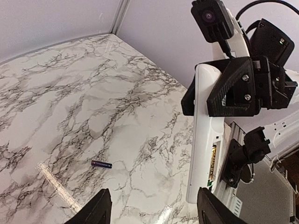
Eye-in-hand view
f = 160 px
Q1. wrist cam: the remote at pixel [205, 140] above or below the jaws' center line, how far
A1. 17 millimetres up

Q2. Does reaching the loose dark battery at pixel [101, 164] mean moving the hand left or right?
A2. left

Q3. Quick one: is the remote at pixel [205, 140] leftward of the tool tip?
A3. no

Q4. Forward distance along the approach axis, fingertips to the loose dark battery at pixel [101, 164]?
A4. 167 millimetres

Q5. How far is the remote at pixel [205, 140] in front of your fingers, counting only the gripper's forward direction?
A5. 42 millimetres

